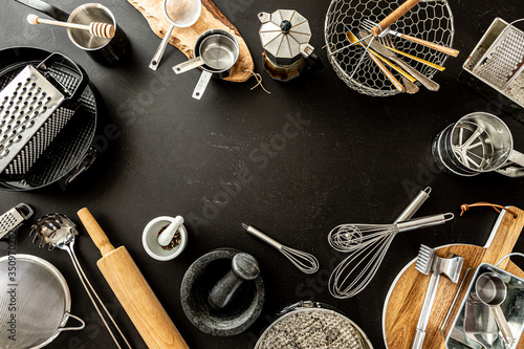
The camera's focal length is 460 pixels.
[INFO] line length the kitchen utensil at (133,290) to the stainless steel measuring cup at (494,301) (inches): 24.4
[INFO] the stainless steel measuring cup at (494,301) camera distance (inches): 30.9
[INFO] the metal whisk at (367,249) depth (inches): 33.7
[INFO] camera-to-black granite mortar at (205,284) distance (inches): 32.7
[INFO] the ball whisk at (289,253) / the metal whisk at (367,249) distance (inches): 5.7
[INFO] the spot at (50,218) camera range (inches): 32.9
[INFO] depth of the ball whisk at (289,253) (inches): 33.4
